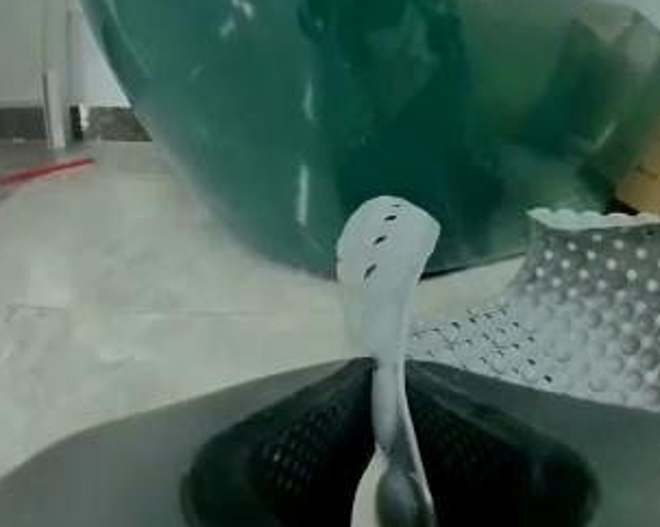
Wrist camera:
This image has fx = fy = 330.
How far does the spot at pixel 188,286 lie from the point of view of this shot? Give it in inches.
16.1 in.
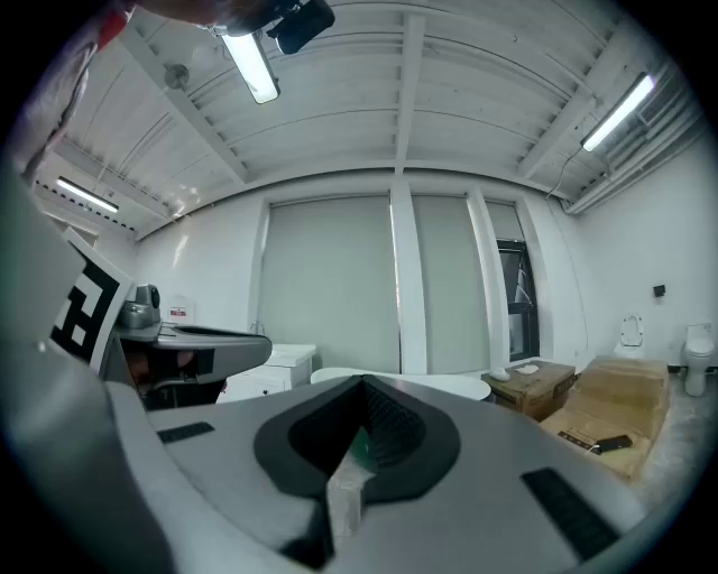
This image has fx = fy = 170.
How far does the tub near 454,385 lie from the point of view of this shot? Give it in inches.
48.4 in.
